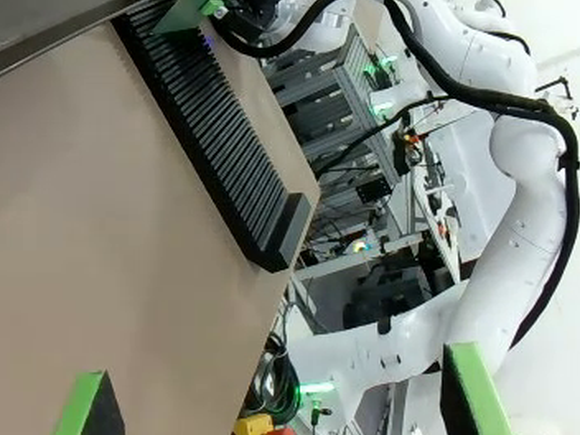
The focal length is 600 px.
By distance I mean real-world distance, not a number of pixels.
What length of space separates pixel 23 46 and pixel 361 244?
278.8 centimetres

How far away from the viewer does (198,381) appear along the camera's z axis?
62.0cm

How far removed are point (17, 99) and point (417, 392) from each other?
3.77 m

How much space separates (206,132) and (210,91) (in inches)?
3.38

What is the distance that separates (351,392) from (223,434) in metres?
0.47

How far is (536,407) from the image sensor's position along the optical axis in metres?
3.15

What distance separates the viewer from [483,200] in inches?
104.03

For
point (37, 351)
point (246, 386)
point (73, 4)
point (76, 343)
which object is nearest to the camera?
point (37, 351)

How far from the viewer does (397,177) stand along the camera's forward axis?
2.62 metres

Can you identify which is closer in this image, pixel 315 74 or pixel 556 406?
pixel 315 74

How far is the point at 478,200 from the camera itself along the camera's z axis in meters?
2.65

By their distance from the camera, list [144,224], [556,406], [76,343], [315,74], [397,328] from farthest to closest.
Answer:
[556,406], [315,74], [397,328], [144,224], [76,343]

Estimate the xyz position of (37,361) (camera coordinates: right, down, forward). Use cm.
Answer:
(-19.5, 11.4, 42.9)

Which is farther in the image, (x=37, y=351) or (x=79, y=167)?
(x=79, y=167)

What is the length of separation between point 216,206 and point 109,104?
0.687ft

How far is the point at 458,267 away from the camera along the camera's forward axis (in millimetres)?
2977

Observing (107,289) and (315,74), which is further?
(315,74)

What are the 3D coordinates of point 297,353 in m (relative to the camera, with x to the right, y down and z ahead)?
(0.016, 0.248, 1.075)

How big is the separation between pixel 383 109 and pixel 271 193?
191.1 centimetres

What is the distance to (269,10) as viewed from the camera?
34.86 inches

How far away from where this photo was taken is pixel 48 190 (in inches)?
19.61

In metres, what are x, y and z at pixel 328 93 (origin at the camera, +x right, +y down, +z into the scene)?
(0.191, -0.592, 2.818)

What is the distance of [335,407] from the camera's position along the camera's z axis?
106.7 cm
